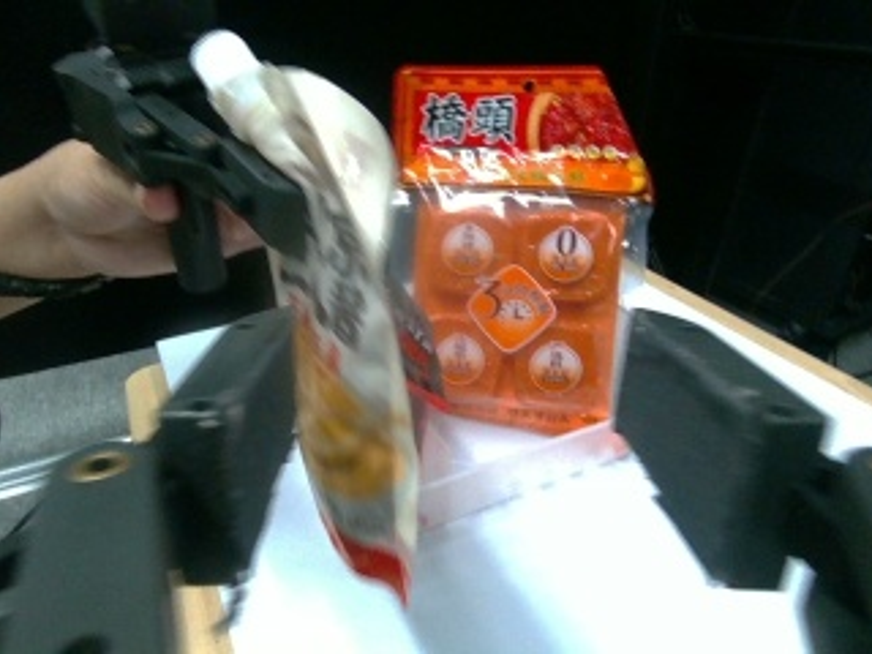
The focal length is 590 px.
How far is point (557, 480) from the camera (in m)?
0.405
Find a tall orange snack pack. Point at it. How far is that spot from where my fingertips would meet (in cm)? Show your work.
Where the fingertips would meet: at (446, 360), depth ≈ 11.2 cm
Tall orange snack pack: at (521, 167), depth ≈ 41.9 cm
Forward = object depth - fingertip depth = 41.9 - 11.2 = 30.7 cm
Right of the fingertips ≈ 7.8 cm
Down from the fingertips ≈ -11.9 cm
Total distance = √(forward² + right² + down²) = √(30.7² + 7.8² + (-11.9)²) = 33.8 cm
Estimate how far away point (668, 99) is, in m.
1.446
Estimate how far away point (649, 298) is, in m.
0.629
